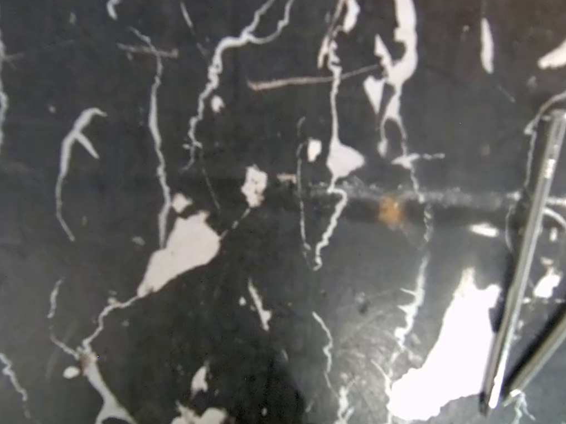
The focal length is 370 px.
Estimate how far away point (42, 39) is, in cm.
7.5
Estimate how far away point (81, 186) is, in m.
0.081
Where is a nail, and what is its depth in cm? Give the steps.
Pixel: (561, 118)
Endpoints: (483, 410), (564, 110)
Size in pixels = √((564 - 483)² + (410 - 110)²) = 311 px
Physical size ≈ 7.3 cm
Distance = focal length × physical size / size in pixels = 370 × 7.3 / 311 = 8.7 cm
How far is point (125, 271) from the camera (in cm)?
8.6
